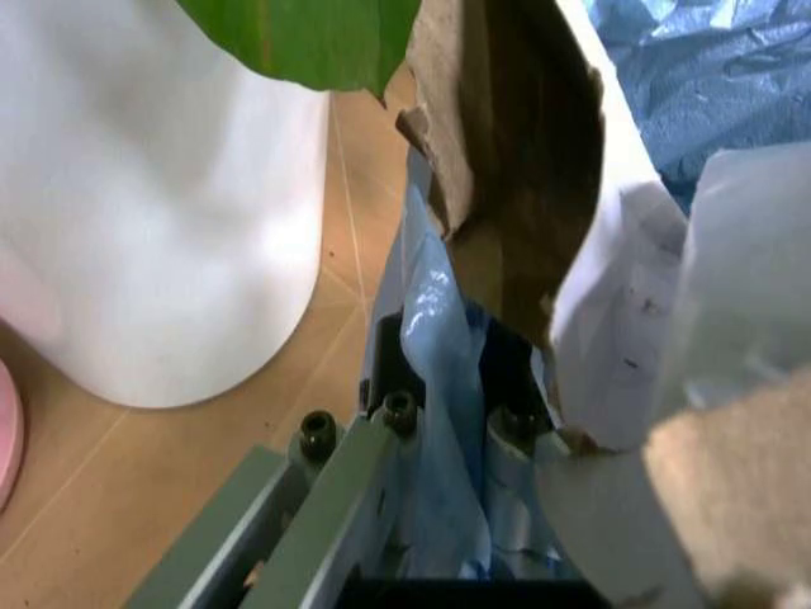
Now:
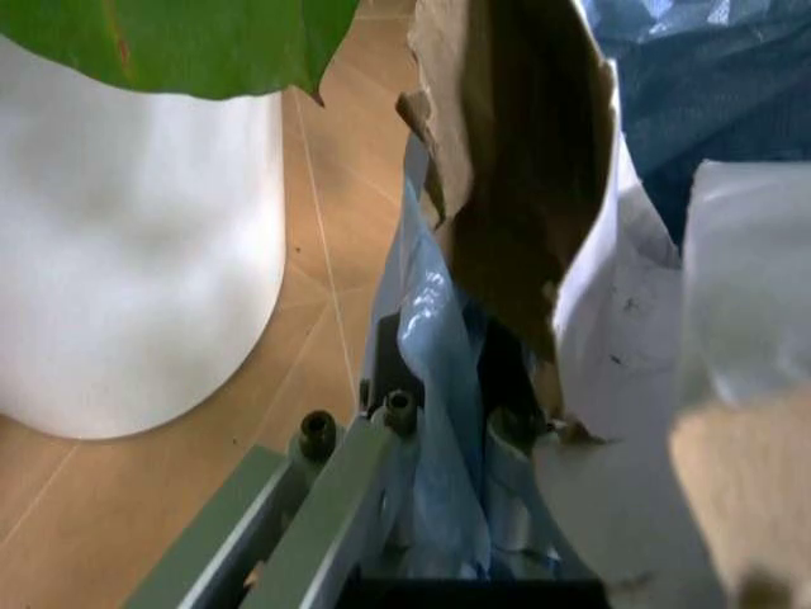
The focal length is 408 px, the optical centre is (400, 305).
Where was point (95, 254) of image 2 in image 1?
[173, 231]
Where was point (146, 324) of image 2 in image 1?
[203, 301]
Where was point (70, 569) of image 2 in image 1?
[115, 522]
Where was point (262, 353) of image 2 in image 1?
[295, 346]
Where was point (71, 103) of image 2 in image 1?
[177, 101]
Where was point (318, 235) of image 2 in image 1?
[351, 242]
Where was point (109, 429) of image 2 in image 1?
[156, 399]
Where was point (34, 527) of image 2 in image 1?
[86, 481]
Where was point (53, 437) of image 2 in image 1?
[106, 402]
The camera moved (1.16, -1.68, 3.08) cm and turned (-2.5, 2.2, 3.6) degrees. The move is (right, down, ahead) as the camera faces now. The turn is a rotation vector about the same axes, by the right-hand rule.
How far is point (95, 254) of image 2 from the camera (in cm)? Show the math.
Match in image 1: (173, 231)
Lens distortion: small, but non-square pixels can throw off triangulation
Depth ≈ 23.8 cm
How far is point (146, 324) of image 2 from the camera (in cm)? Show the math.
Match in image 1: (203, 301)
Lens distortion: small
Corrected for the turn = (203, 301) rotated by (2.5, -2.2, -3.6) degrees = (183, 296)
Shift in x = 183 − 146 = 37 px
Pixels from centre = 183 − 400 = -217 px
Depth = (focal length × move right − pixels from centre × move ahead) / shift = (408 × 1.16 − (-217) × 3.08) / 37 = (473.28 − (-668.36)) / 37 = 1141.64 / 37 = 30.9 cm
